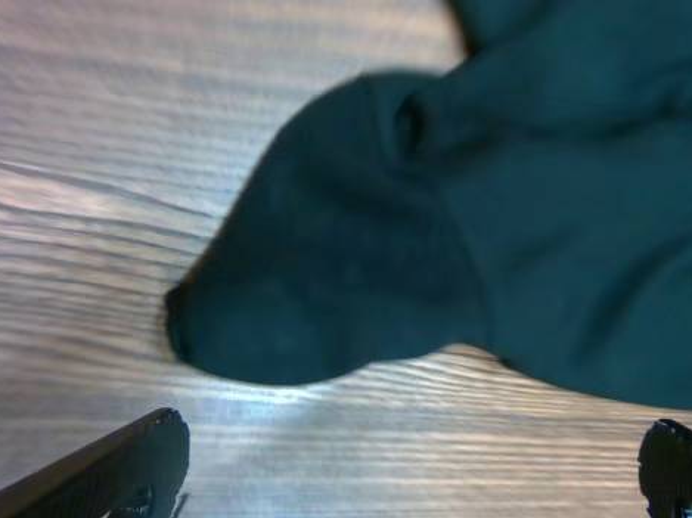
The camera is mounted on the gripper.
(1) For alignment with the fabric at column 590, row 205, how should the TCP move sideways and vertically in the tool frame?
Solution: 75 mm right / 5 mm up.
(2) Along the approach direction, how far must the gripper still advance to reach the fabric at column 590, row 205?
Solution: 126 mm.
